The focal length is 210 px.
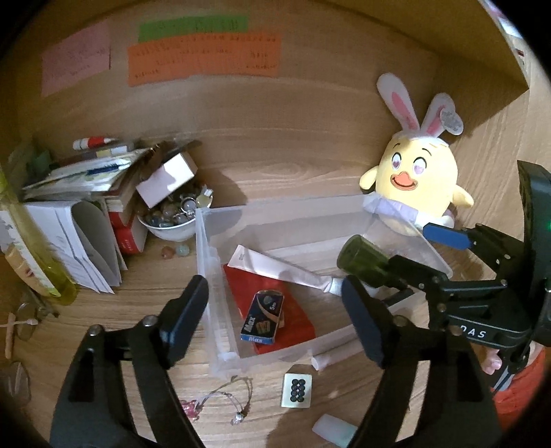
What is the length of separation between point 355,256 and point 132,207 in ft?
0.89

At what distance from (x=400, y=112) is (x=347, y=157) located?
132 millimetres

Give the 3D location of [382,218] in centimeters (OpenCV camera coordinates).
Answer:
(16.2, -0.6, 29.0)

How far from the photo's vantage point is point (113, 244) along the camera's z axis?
202 mm

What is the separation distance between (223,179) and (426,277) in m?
0.30

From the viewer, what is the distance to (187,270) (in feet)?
0.81

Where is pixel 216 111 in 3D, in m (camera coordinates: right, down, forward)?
(-0.081, -0.154, 0.256)

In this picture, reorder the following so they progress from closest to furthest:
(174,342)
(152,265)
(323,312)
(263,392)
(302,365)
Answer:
1. (174,342)
2. (263,392)
3. (302,365)
4. (323,312)
5. (152,265)

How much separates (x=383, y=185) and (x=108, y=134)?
443 mm

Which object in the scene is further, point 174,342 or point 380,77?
point 380,77

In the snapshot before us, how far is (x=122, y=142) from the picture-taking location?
221 mm

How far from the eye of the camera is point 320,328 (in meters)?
0.20

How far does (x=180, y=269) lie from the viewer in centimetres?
24.7

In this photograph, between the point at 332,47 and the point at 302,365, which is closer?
the point at 302,365

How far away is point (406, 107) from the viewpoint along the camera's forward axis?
266 millimetres

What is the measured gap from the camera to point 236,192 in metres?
0.34

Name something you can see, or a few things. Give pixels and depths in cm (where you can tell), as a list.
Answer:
- small die-like block [297, 391]: 13.9 cm
- thin necklace [220, 399]
- white tube [275, 268]: 23.8 cm
- clear plastic bin [213, 275]
- white eraser [332, 427]
- blue razor-blade box [262, 318]: 16.1 cm

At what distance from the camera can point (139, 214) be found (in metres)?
0.23
